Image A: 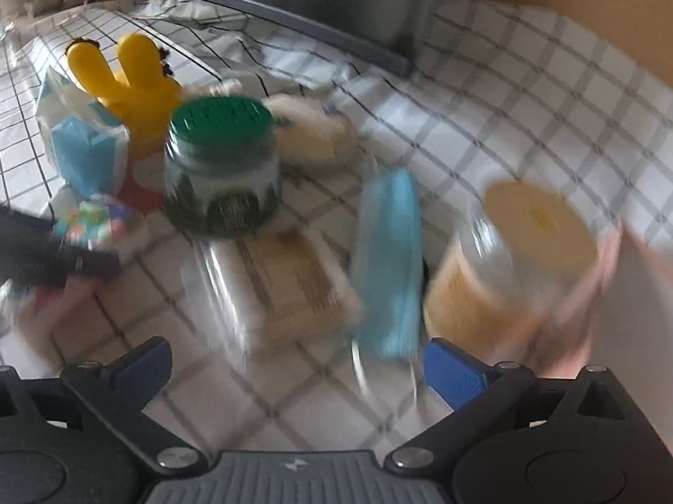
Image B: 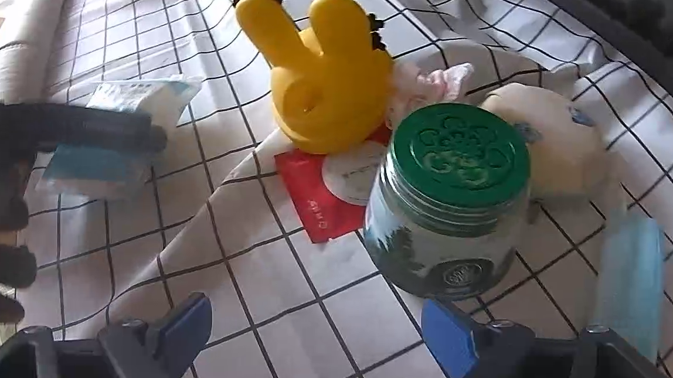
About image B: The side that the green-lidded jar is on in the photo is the right.
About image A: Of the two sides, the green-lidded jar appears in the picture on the left.
